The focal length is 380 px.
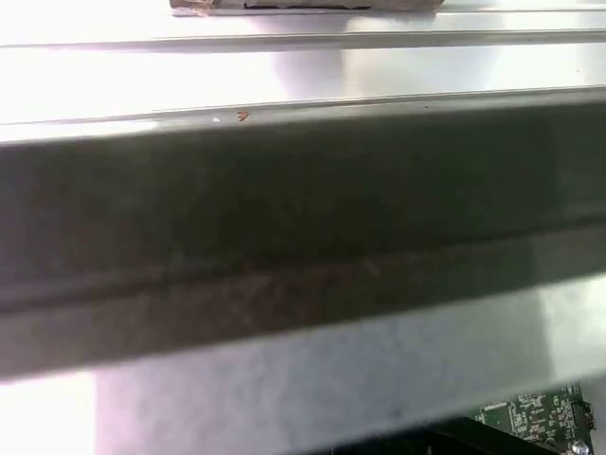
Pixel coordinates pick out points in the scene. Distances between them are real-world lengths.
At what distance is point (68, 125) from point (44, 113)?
1.2cm

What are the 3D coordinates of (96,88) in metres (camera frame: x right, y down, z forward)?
(-0.108, -0.076, 0.196)

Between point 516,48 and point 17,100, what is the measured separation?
296 millimetres

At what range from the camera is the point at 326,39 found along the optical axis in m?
0.221

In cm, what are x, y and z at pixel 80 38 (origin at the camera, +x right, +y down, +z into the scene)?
(-11.5, -10.1, 19.3)

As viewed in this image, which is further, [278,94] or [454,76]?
[454,76]

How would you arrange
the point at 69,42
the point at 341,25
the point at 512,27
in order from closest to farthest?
the point at 69,42, the point at 341,25, the point at 512,27

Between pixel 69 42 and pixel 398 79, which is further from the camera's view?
pixel 398 79

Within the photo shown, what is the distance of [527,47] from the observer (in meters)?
0.247

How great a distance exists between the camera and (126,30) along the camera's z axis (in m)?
0.198

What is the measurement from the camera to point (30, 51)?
0.616ft

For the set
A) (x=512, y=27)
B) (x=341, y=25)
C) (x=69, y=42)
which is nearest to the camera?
(x=69, y=42)

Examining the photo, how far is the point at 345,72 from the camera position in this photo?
22.3 centimetres

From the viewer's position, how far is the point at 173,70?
20.4 centimetres

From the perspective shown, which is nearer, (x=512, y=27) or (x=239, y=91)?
(x=239, y=91)

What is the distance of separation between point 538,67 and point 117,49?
0.859 ft

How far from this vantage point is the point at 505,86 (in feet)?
0.798

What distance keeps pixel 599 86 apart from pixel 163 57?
0.945 feet

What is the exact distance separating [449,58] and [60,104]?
0.227m

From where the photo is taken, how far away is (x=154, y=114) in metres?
0.201

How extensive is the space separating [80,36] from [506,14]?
10.19 inches

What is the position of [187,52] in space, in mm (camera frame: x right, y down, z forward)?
(-63, -99, 206)

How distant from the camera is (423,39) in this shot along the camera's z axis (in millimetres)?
233
